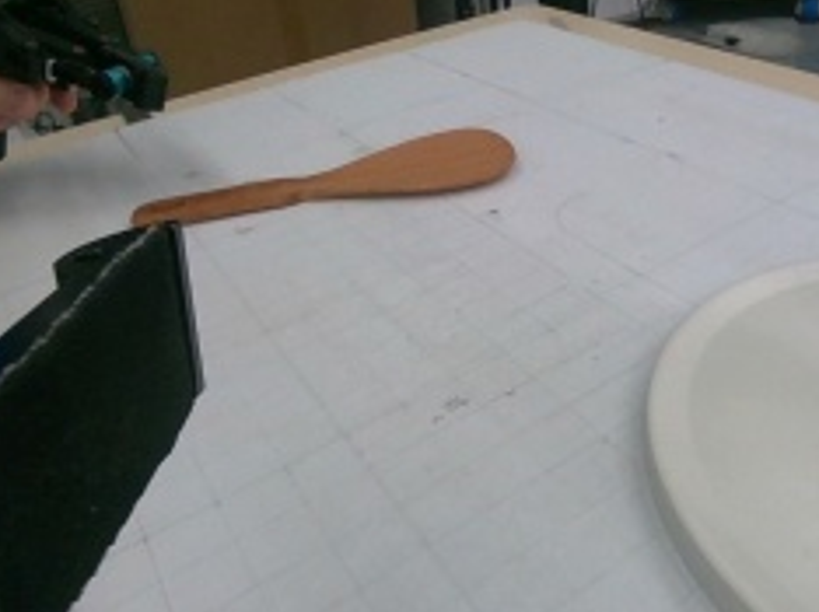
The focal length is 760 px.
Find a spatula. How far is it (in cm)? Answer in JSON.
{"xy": [376, 173], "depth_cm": 45.2}
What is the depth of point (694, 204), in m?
0.395
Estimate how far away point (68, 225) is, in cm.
44.3
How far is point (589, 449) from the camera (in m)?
0.256
